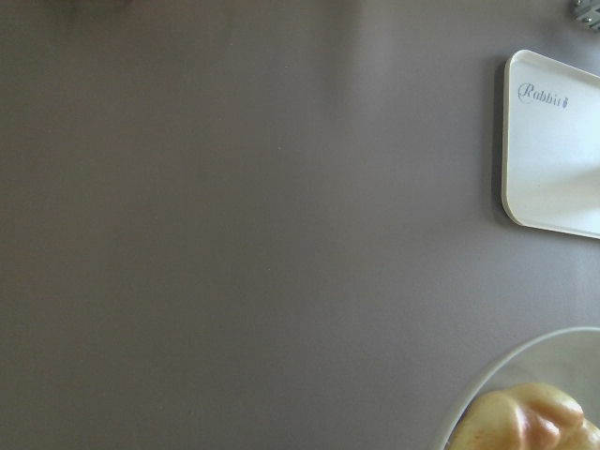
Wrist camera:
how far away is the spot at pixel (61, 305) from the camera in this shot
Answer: roughly 33.4 cm
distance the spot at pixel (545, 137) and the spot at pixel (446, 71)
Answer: roughly 15.9 cm
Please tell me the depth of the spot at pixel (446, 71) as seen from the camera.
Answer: roughly 49.9 cm
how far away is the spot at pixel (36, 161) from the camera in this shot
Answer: roughly 33.7 cm
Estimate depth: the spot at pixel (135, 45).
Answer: roughly 37.4 cm
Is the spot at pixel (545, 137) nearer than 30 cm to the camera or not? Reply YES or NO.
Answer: NO
